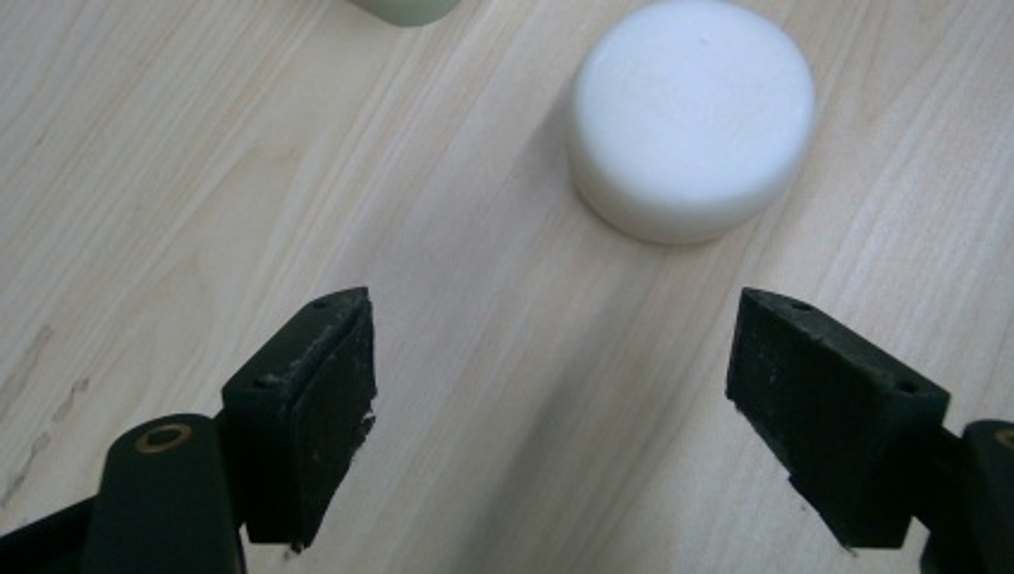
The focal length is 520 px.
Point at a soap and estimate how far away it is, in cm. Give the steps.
Location: (692, 113)
Edge pixels: (570, 121), (814, 121)
Size in pixels = 814 - 570 = 244 px
Physical size ≈ 6.2 cm
Depth = focal length × physical size / size in pixels = 520 × 6.2 / 244 = 13.2 cm
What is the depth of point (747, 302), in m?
0.093
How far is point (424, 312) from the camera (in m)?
0.171
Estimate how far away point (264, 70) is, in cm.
19.9
